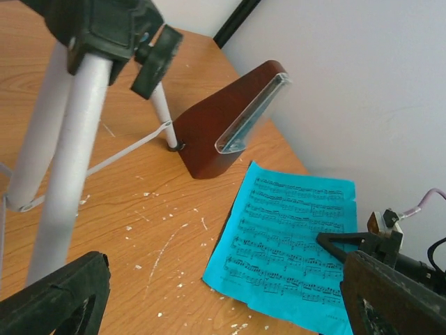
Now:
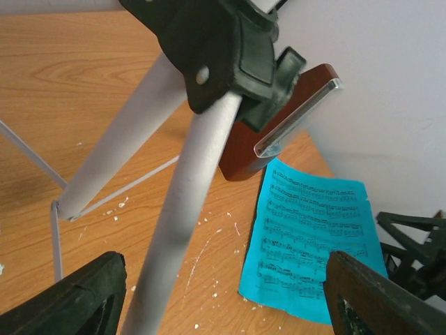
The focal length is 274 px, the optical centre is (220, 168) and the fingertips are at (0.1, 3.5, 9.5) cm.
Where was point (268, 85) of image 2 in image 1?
[125, 47]
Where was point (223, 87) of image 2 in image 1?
[80, 48]
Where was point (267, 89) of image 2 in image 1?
[125, 51]
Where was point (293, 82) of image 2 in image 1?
[172, 53]
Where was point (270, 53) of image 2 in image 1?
[126, 22]
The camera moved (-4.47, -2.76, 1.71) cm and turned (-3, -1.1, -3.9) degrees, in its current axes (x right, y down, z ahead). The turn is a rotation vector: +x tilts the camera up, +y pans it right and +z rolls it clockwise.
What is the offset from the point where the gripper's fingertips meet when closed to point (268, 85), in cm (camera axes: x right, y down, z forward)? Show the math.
Same point in image 1: (125, 47)
Lens distortion: small
With the camera's turn undone = (125, 47) rotated by (3, 1.1, 3.9) degrees = (138, 24)
Parallax in x = 138 - 268 = -130 px
Pixels from centre = 138 - 220 = -82 px
Depth = (focal length * move right - pixels from centre * move ahead) / parallax = (274 * (-4.47) - (-82) * 1.71) / (-130) = (-1224.78 - (-140.22)) / (-130) = -1084.56 / (-130) = 8.3 cm
Right of the camera = (x - centre x) * depth / focal length = (268 - 220) * 8.3 / 274 = 1.5 cm
Down from the camera = (y - centre y) * depth / focal length = (85 - 168) * 8.3 / 274 = -2.5 cm
From the fingertips = (right, down, depth) - fingertips = (1.5, -2.5, 8.3) - (0.1, 3.5, 9.5) = (1.4, -6.0, -1.2) cm
Is that point where the fingertips would close? no
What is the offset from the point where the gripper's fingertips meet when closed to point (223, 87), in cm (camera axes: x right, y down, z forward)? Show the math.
Same point in image 1: (80, 48)
Lens distortion: small
With the camera's turn undone = (80, 48) rotated by (3, 1.1, 3.9) degrees = (92, 22)
Parallax in x = 92 - 223 = -131 px
Pixels from centre = 92 - 220 = -128 px
Depth = (focal length * move right - pixels from centre * move ahead) / parallax = (274 * (-4.47) - (-128) * 1.71) / (-131) = (-1224.78 - (-218.88)) / (-131) = -1005.9 / (-131) = 7.7 cm
Right of the camera = (x - centre x) * depth / focal length = (223 - 220) * 7.7 / 274 = 0.1 cm
Down from the camera = (y - centre y) * depth / focal length = (87 - 168) * 7.7 / 274 = -2.3 cm
From the fingertips = (right, down, depth) - fingertips = (0.1, -2.3, 7.7) - (0.1, 3.5, 9.5) = (0.0, -5.8, -1.8) cm
Is that point where the fingertips would close? no
